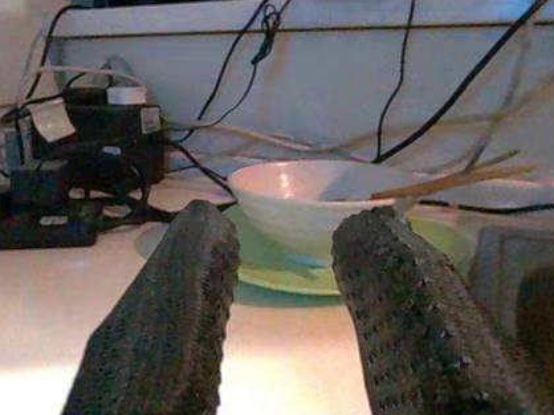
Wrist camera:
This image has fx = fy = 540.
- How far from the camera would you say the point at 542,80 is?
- The camera is 21 inches from the point at 542,80.
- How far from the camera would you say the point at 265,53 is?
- The camera is 23 inches from the point at 265,53.
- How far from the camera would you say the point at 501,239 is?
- The camera is 20 inches from the point at 501,239.
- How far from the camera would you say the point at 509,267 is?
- The camera is 18 inches from the point at 509,267.
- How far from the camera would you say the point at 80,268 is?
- The camera is 17 inches from the point at 80,268.
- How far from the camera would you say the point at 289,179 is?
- The camera is 19 inches from the point at 289,179.
